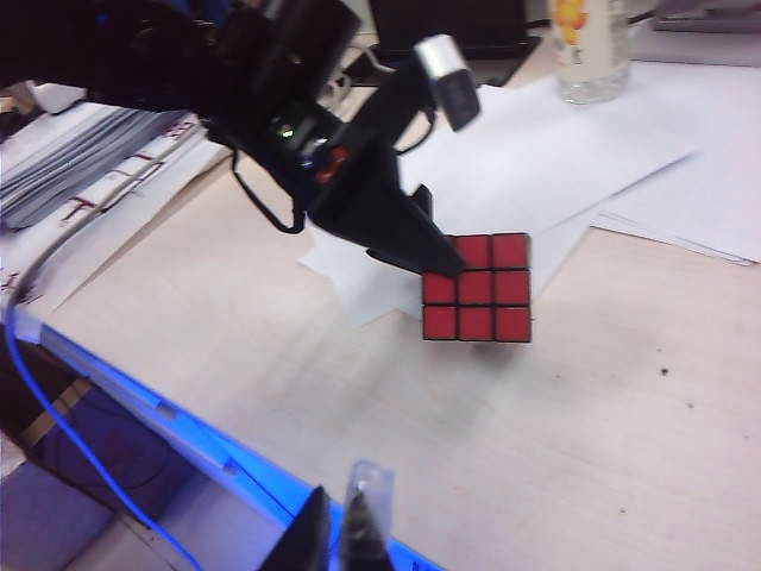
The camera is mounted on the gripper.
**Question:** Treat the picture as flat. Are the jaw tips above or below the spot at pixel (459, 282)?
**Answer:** below

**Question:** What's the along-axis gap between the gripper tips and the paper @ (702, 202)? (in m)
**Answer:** 0.300

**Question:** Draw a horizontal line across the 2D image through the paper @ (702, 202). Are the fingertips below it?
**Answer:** yes

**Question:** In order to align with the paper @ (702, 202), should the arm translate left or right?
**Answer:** right

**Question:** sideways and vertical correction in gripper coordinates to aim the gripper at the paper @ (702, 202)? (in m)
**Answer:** right by 0.225; down by 0.070

